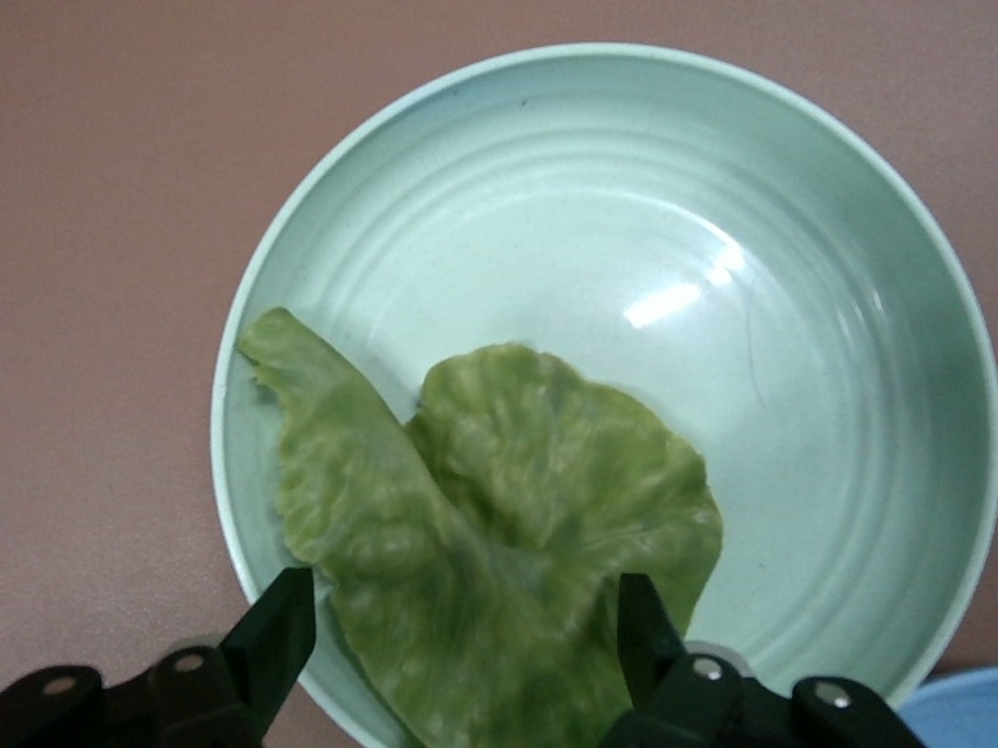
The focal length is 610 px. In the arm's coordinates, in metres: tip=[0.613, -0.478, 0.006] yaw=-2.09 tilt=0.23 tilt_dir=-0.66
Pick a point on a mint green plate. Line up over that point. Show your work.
Mint green plate: at (811, 204)
Where the gripper would land: (465, 609)
Offset right in the image ≈ 0.105 m
Offset up in the image ≈ 0.114 m
Image right, in the arm's axes = (cos(yaw), sin(yaw)) = (cos(-2.09), sin(-2.09)) = (-0.496, -0.868)
Image up, in the arm's axes = (-sin(yaw), cos(yaw)) = (0.868, -0.496)
Move = offset right * image right + offset up * image up = 0.105 * (-0.496, -0.868) + 0.114 * (0.868, -0.496) = (0.047, -0.148) m
New position = tip + move = (0.613, -0.478) + (0.047, -0.148) = (0.660, -0.626) m
Length of the move = sqrt(0.047^2 + (-0.148)^2) = 0.155 m
Lined up before the move (within 0.02 m)? 0.155 >= 0.02, so no
